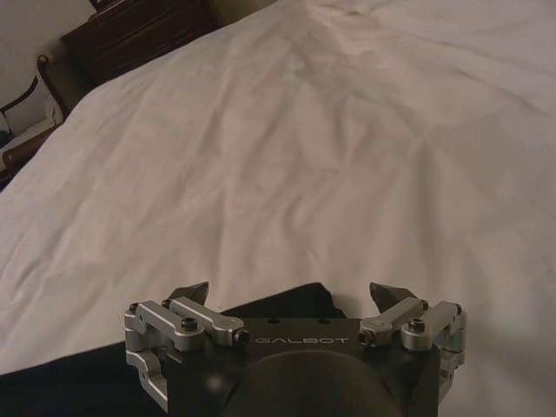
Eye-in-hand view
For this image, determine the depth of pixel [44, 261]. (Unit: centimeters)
52.2 cm
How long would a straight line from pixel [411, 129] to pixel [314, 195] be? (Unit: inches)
5.5 in
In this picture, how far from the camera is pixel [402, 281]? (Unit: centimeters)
25.1 cm
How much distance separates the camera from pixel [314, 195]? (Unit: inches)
14.4 in
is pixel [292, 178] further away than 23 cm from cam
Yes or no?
yes
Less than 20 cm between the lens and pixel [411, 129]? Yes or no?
no
